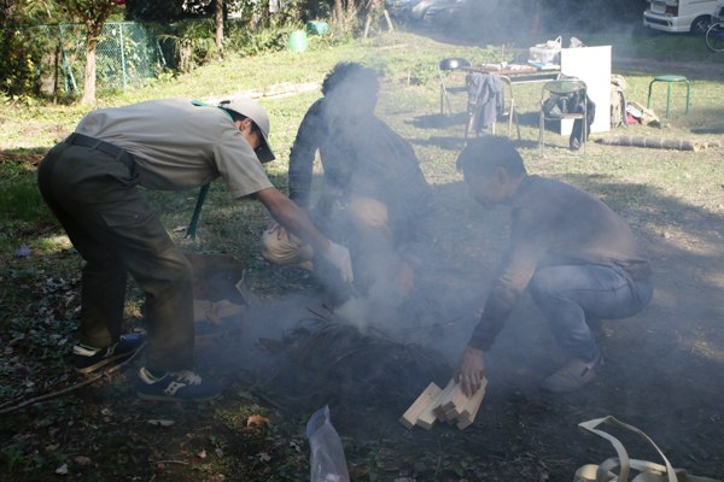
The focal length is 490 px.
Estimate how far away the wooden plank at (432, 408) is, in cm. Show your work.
Opposite edges: (453, 381), (416, 424)
Actual span: about 26.5 cm
Apparent span = sqrt((453 - 416)^2 + (424 - 381)^2) = 57 px
Distance from the camera = focal length * actual span / apparent span = 490 * 26.5 / 57 = 227.8 cm
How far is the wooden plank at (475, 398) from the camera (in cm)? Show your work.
Opposite edges: (486, 379), (459, 421)
Actual span: about 23.3 cm
Apparent span = sqrt((486 - 459)^2 + (421 - 379)^2) = 50 px
Distance from the camera = focal length * actual span / apparent span = 490 * 23.3 / 50 = 228.3 cm
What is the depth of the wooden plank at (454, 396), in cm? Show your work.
Opposite edges: (461, 383), (442, 409)
Actual span: about 14.9 cm
Apparent span = sqrt((461 - 442)^2 + (409 - 383)^2) = 32 px
Distance from the camera = focal length * actual span / apparent span = 490 * 14.9 / 32 = 228.2 cm
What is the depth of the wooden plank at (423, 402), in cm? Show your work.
Opposite edges: (436, 385), (404, 425)
Actual span: about 24.7 cm
Apparent span = sqrt((436 - 404)^2 + (425 - 385)^2) = 51 px
Distance from the camera = focal length * actual span / apparent span = 490 * 24.7 / 51 = 237.3 cm
